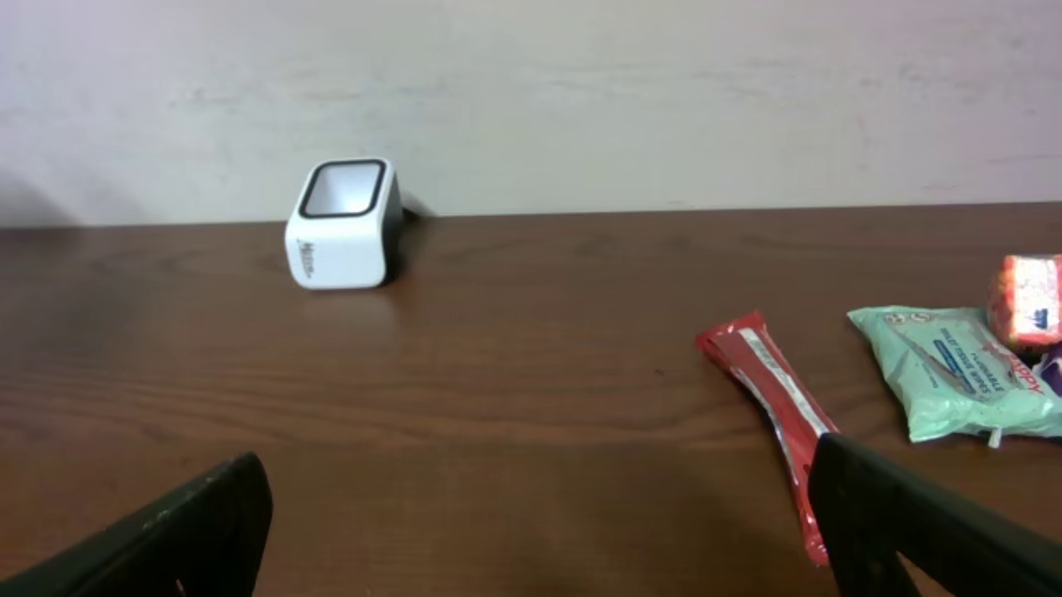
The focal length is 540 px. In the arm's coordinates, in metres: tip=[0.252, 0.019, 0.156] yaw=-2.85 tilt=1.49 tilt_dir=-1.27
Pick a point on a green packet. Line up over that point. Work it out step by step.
Green packet: pixel (968, 388)
Spot straight below the gripper: below the image
Error right in the image: about 0.248 m
Error up in the image: about 0.181 m
Image right, in the arm's axes = (cos(yaw), sin(yaw)) = (cos(-2.85), sin(-2.85)) = (-0.958, -0.287)
Image up, in the arm's axes = (-sin(yaw), cos(yaw)) = (0.287, -0.958)
Move = error right * image right + error up * image up = 0.248 * (-0.958, -0.287) + 0.181 * (0.287, -0.958) = (-0.186, -0.245) m
New position = tip + move = (0.252, 0.019) + (-0.186, -0.245) = (0.066, -0.226) m
Length of the move = sqrt((-0.186)^2 + (-0.245)^2) = 0.308 m
Lined up already (within 0.02 m)? 0.308 >= 0.02, so no
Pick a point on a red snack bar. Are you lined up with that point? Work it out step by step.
Red snack bar: pixel (739, 345)
Spot straight below the gripper: below the image
Error right in the image: about 0.135 m
Error up in the image: about 0.240 m
Image right, in the arm's axes = (cos(yaw), sin(yaw)) = (cos(-2.85), sin(-2.85)) = (-0.958, -0.287)
Image up, in the arm's axes = (-sin(yaw), cos(yaw)) = (0.287, -0.958)
Move = error right * image right + error up * image up = 0.135 * (-0.958, -0.287) + 0.240 * (0.287, -0.958) = (-0.060, -0.269) m
New position = tip + move = (0.252, 0.019) + (-0.060, -0.269) = (0.192, -0.250) m
Length of the move = sqrt((-0.060)^2 + (-0.269)^2) = 0.276 m
Lined up (within 0.02 m)? 0.276 >= 0.02, so no
